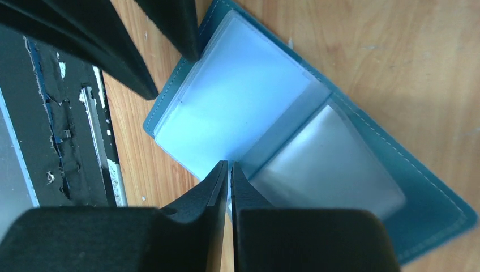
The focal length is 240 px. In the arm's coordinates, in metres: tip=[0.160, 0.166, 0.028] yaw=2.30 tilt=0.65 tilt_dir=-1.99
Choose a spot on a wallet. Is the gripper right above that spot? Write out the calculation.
Wallet: pixel (251, 110)
Where the gripper would land: (235, 158)
Offset right in the image ≈ 0.012 m
Offset up in the image ≈ 0.035 m
Image right, in the arm's axes = (cos(yaw), sin(yaw)) = (cos(2.30), sin(2.30)) = (-0.666, 0.746)
Image up, in the arm's axes = (-sin(yaw), cos(yaw)) = (-0.746, -0.666)
Move = offset right × image right + offset up × image up = 0.012 × (-0.666, 0.746) + 0.035 × (-0.746, -0.666) = (-0.034, -0.014) m
Goal = tip + move = (0.160, 0.166) + (-0.034, -0.014) = (0.126, 0.152) m
Distance to move = √((-0.034)² + (-0.014)²) = 0.037 m
Lined up (within 0.02 m)? 0.037 ≥ 0.02, so no
